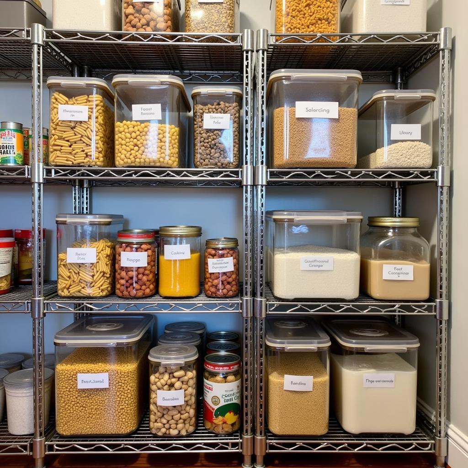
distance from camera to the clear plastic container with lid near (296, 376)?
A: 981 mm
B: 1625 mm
A
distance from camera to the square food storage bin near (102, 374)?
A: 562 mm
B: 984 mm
B
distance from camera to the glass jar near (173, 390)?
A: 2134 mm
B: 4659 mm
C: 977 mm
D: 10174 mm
C
